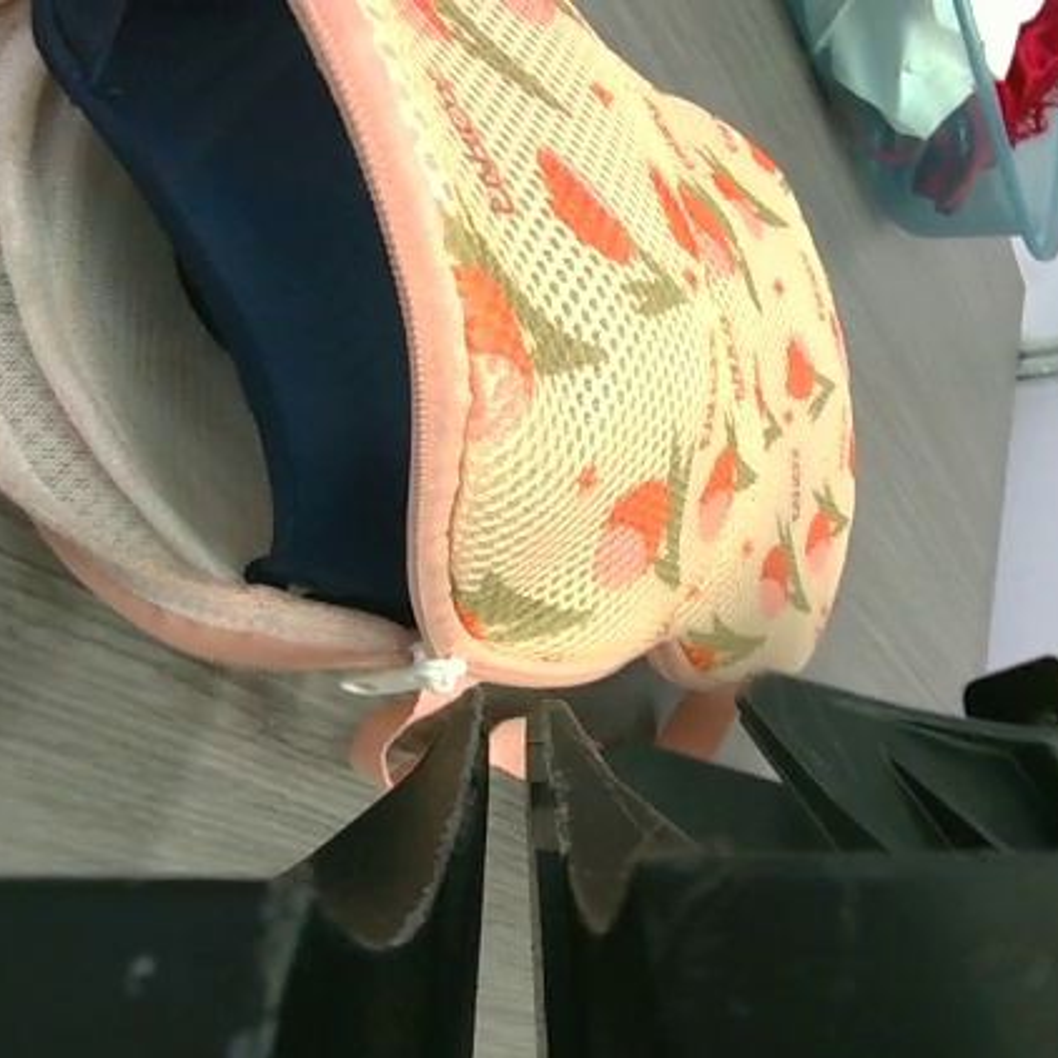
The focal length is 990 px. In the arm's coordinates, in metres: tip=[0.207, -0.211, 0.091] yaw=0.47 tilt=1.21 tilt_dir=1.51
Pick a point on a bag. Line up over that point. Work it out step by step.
Bag: at (379, 337)
Where the gripper would land: (194, 712)
Error right in the image ≈ -0.024 m (as if seen from straight overhead; perspective puts the point's pixel right of the landing spot)
Error up in the image ≈ 0.054 m
Image right, in the arm's axes = (cos(yaw), sin(yaw)) = (cos(0.47), sin(0.47)) = (0.892, 0.453)
Image up, in the arm's axes = (-sin(yaw), cos(yaw)) = (-0.453, 0.892)
Move = error right × image right + error up × image up = -0.024 × (0.892, 0.453) + 0.054 × (-0.453, 0.892) = (-0.046, 0.037) m
Target = tip + move = (0.207, -0.211) + (-0.046, 0.037) = (0.161, -0.174) m
Distance to move = √((-0.046)² + 0.037²) = 0.059 m
Already lined up (within 0.02 m)? 0.059 ≥ 0.02, so no
